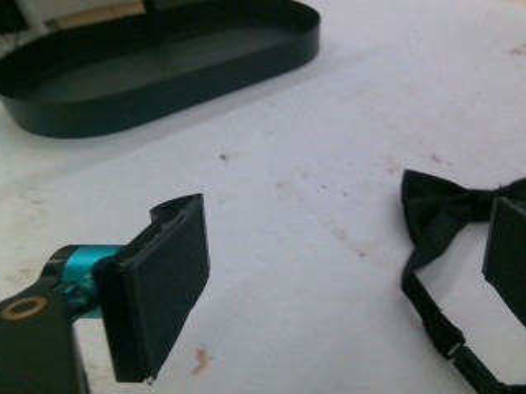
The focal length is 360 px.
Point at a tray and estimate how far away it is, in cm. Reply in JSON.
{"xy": [160, 66], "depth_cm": 34.6}
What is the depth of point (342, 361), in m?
0.15
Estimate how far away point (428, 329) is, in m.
0.15
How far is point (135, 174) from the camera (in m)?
0.23
